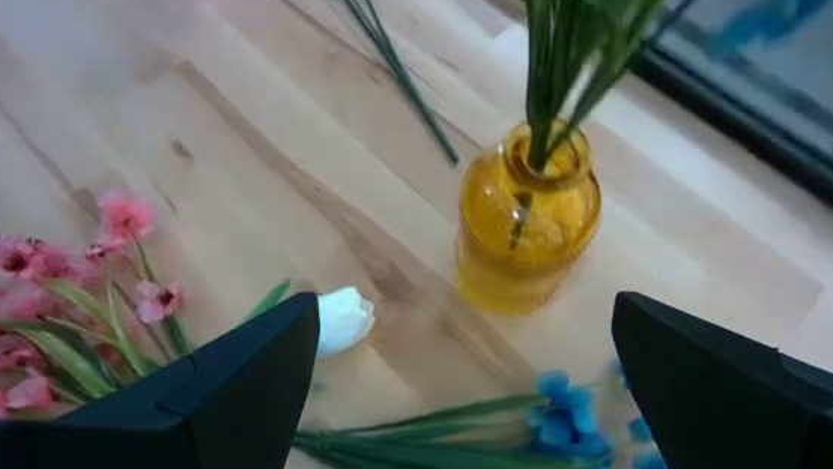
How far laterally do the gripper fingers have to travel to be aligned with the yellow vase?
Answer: Right by 2.7 cm
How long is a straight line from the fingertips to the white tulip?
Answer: 17.1 cm
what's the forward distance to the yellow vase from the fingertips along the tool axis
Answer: 10.4 cm
